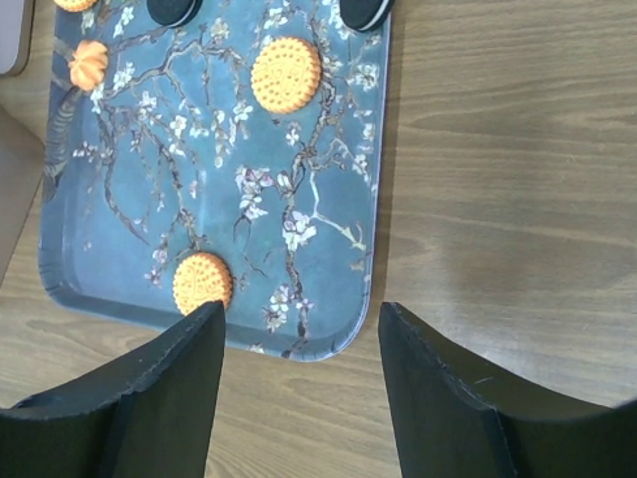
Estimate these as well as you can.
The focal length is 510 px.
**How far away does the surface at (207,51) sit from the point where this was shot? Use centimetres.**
37 cm

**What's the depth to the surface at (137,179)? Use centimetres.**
40 cm

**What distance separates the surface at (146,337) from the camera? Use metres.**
0.40 m

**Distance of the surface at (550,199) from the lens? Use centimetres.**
27 cm

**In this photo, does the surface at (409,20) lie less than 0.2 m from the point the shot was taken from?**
no

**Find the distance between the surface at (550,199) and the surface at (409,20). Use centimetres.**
13 cm

